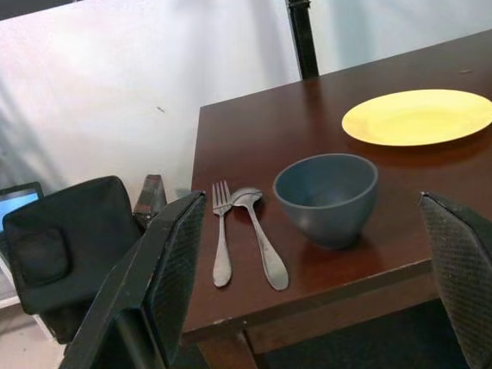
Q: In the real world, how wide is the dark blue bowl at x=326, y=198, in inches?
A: 3.6 inches
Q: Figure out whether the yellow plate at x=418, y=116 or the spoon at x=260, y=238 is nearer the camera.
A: The spoon
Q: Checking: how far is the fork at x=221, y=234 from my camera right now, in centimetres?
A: 36.7 centimetres
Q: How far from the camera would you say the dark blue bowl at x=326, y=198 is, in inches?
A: 13.5 inches
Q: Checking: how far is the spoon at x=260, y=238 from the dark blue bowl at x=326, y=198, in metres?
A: 0.075 metres
